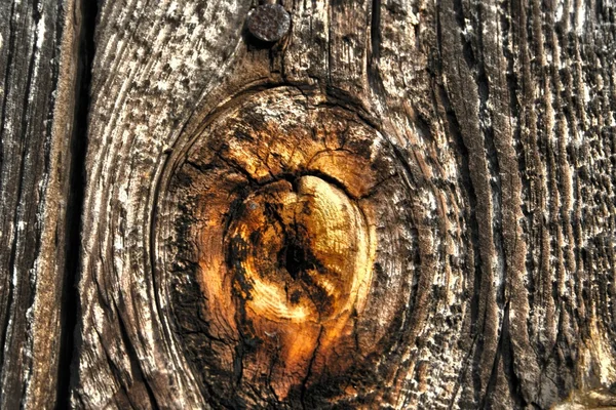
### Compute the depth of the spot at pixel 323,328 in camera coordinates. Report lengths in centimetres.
It's about 22.1 centimetres away.

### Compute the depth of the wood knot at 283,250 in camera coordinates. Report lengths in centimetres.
It's about 22.4 centimetres away.

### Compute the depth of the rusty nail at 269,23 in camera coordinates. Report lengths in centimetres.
It's about 22.4 centimetres away.

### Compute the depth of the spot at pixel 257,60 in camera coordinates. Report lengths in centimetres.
It's about 22.4 centimetres away.

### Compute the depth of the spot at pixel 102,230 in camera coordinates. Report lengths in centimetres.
It's about 22.2 centimetres away.

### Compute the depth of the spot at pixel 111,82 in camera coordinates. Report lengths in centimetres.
It's about 22.6 centimetres away.

